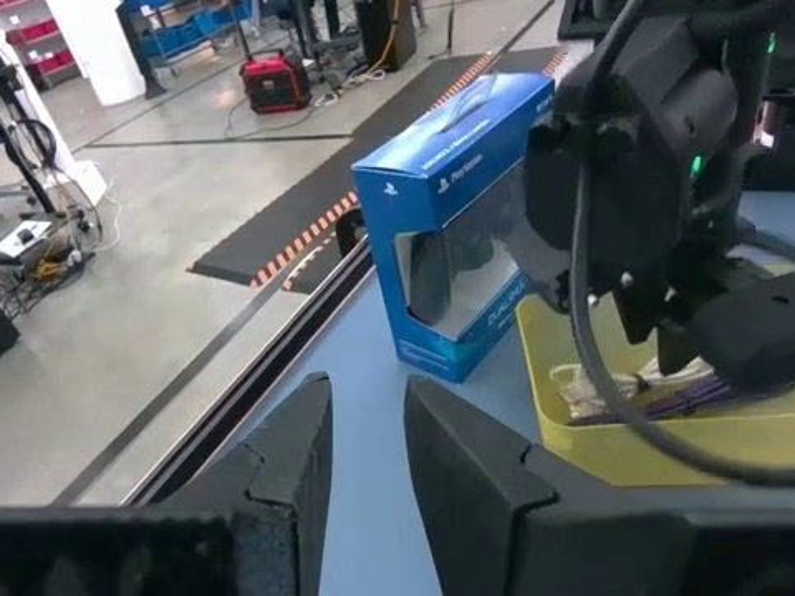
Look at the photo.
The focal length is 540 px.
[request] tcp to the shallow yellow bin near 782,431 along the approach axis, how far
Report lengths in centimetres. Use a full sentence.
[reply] Moving straight along its axis, the tool tip reaches the level of the shallow yellow bin near 782,431 after 17.0 cm.
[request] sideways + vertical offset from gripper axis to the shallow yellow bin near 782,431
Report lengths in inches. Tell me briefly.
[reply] It's 10.2 in to the right and 4.7 in down.
